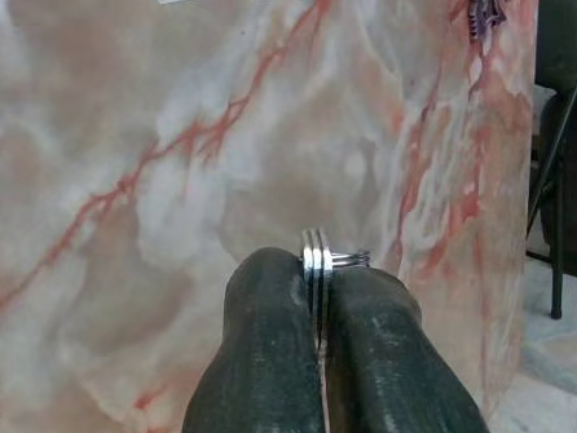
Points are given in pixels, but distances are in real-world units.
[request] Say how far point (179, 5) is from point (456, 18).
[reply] 29.0 cm.
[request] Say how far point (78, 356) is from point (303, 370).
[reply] 19.4 cm.
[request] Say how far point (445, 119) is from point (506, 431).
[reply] 77.1 cm.
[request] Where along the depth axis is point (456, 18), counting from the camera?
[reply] 44.9 cm.
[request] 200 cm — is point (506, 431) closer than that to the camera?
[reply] Yep.
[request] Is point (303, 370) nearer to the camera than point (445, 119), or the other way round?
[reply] Point (303, 370).
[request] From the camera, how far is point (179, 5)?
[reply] 24.0 cm.
